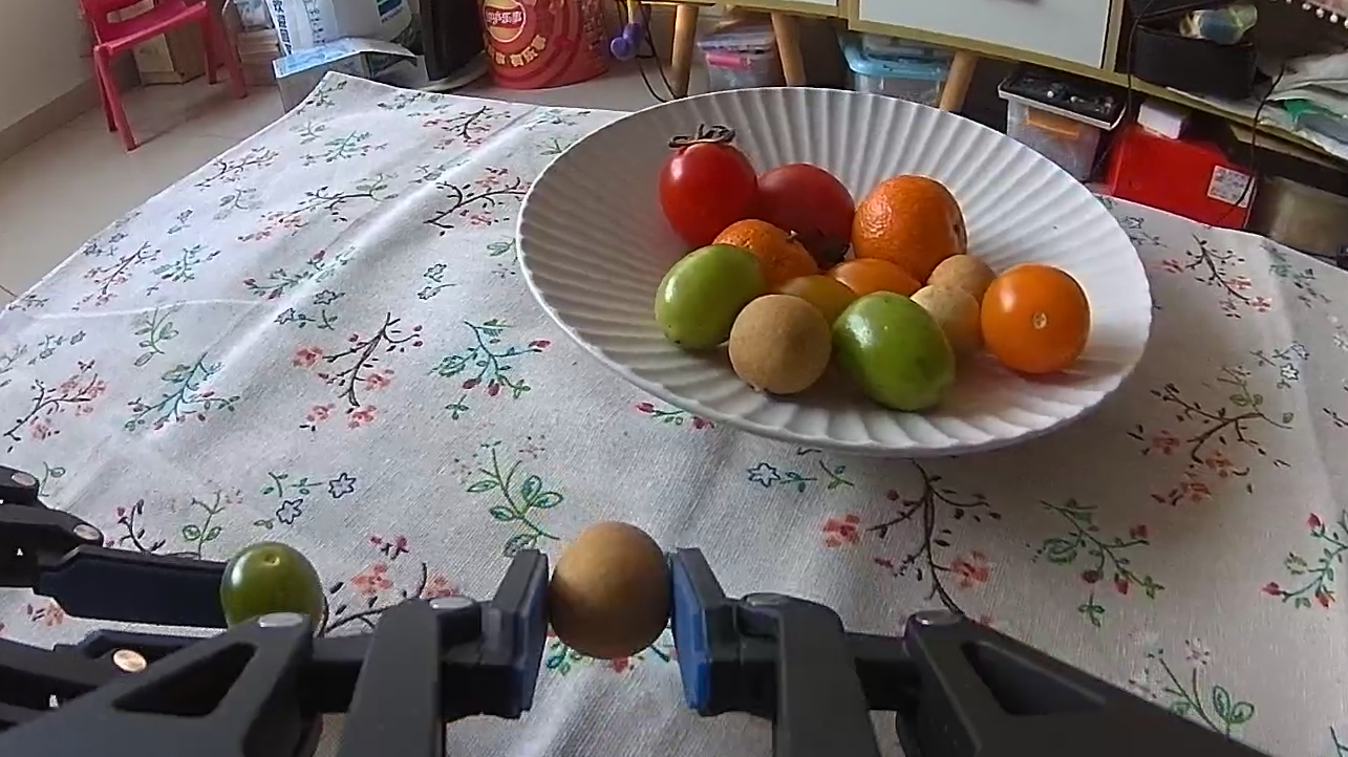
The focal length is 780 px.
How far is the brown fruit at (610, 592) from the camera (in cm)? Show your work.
True size: about 2.3 cm
Edge pixels: (610, 521), (610, 660)
Size in the image = 660 - 521 = 139 px
Distance = focal length * true size / size in the image = 780 * 2.3 / 139 = 12.9 cm
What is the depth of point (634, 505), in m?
0.21
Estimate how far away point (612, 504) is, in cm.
21.3
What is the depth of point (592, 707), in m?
0.17
